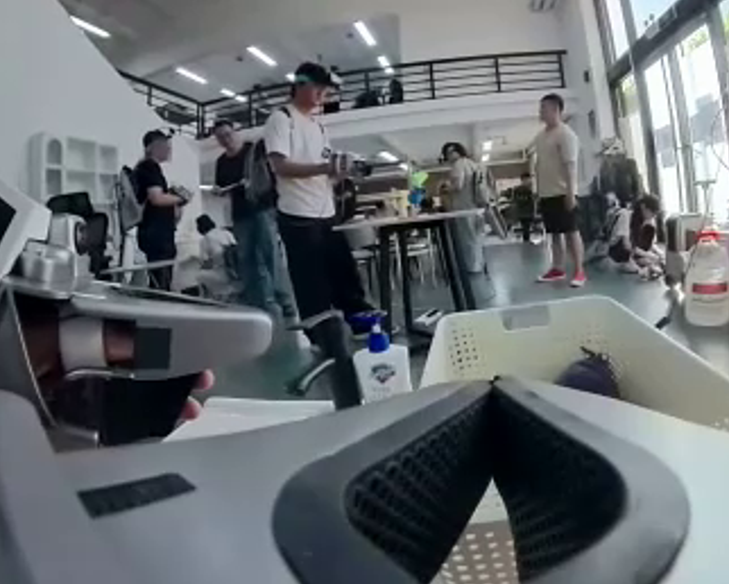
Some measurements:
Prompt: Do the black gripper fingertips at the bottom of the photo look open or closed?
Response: Closed, with tips touching

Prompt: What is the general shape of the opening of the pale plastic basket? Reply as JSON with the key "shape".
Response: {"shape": "rectangular"}

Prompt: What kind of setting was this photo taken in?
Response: A large indoor workspace with a balcony

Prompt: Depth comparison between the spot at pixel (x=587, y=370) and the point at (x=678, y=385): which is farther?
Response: the spot at pixel (x=587, y=370)

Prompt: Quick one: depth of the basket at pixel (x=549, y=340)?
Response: about 0.45 m

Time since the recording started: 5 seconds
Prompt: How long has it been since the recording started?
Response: It has been 5 seconds since the recording started.

